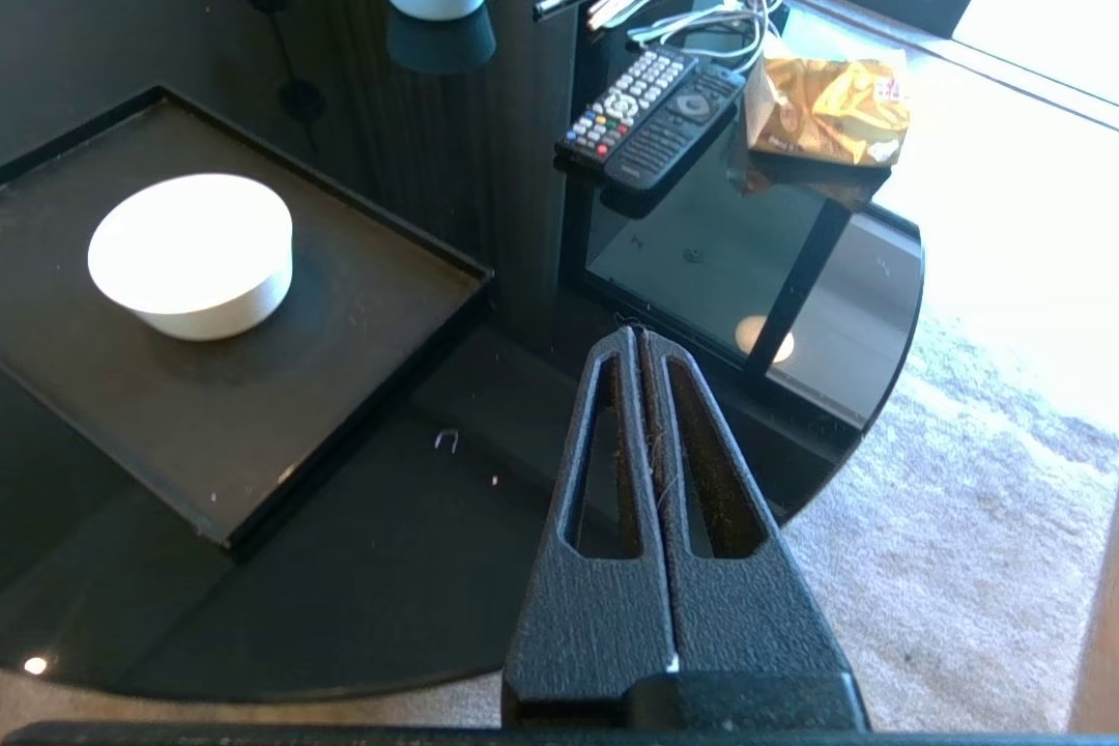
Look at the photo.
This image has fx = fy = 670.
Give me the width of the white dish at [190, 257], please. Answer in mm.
121 millimeters
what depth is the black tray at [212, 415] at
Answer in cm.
41.1 centimeters
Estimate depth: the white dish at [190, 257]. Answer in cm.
42.8 centimeters
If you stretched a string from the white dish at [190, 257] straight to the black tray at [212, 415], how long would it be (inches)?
4.2 inches
